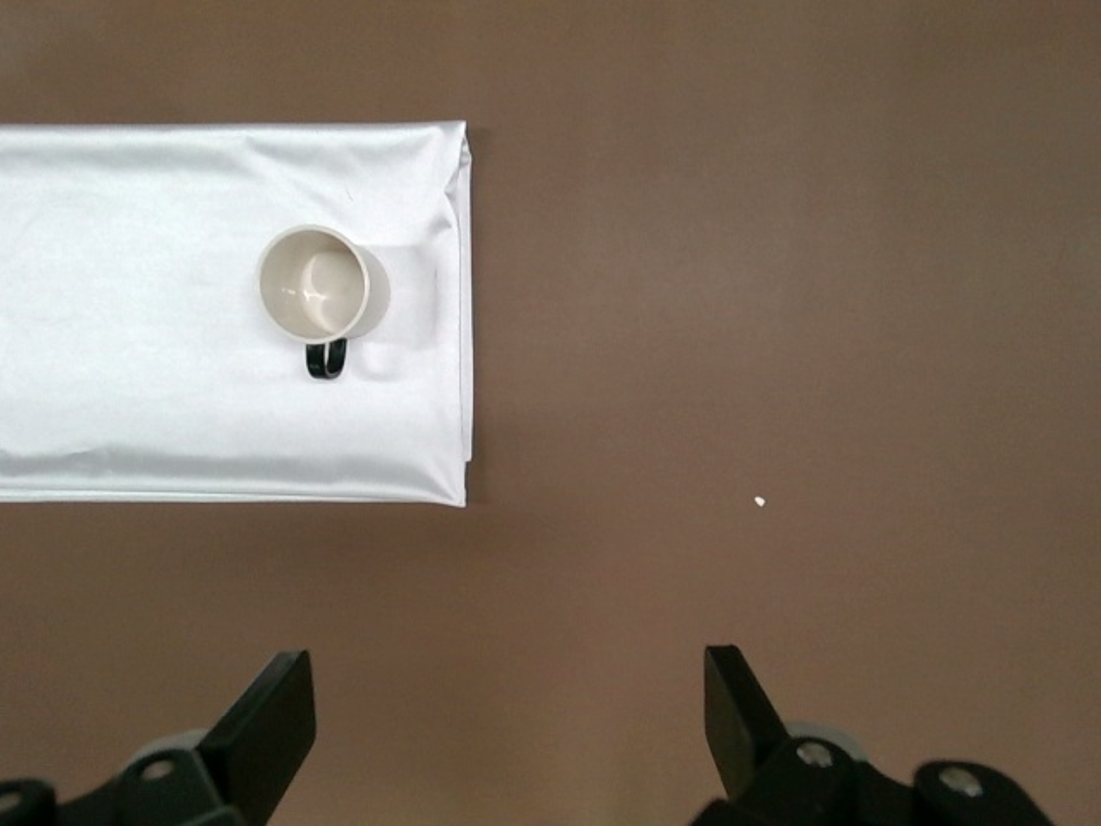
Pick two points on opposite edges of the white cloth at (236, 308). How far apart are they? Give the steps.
True size ~ 34.6 cm
Edges: (236, 126), (236, 499)
Size in the image = 499 - 126 = 373 px
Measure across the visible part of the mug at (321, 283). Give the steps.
True size ~ 10.0 cm
Edges: (286, 333), (352, 243)
Size in the image = sqrt((352 - 286)**2 + (333 - 243)**2) = 112 px
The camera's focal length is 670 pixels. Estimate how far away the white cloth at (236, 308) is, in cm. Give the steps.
Distance from the camera = focal length * true size / size in the image = 670 * 34.6 / 373 = 62.2 cm
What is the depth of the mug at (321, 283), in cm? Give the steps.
Distance from the camera = focal length * true size / size in the image = 670 * 10.0 / 112 = 59.8 cm
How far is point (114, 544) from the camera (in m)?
0.653
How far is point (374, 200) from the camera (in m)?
0.602
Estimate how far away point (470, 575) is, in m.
0.647
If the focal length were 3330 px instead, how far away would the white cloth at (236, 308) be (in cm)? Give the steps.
Distance from the camera = focal length * true size / size in the image = 3330 * 34.6 / 373 = 308.9 cm
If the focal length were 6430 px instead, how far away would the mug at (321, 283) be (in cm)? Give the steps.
Distance from the camera = focal length * true size / size in the image = 6430 * 10.0 / 112 = 574.1 cm
